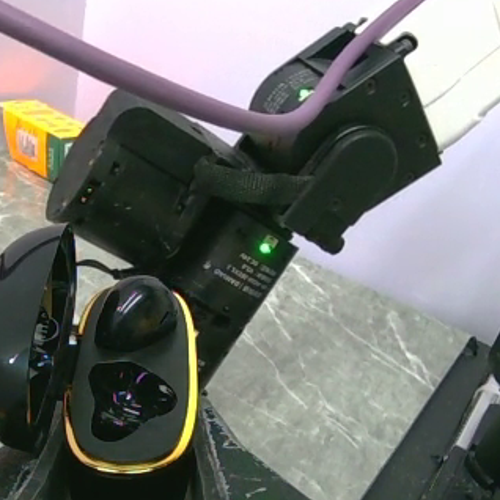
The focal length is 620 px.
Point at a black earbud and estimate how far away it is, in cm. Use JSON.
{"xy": [137, 319], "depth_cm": 12.0}
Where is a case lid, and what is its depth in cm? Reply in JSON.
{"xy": [18, 327], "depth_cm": 9.8}
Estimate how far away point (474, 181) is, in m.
0.676
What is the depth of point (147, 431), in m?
0.105
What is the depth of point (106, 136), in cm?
25.8
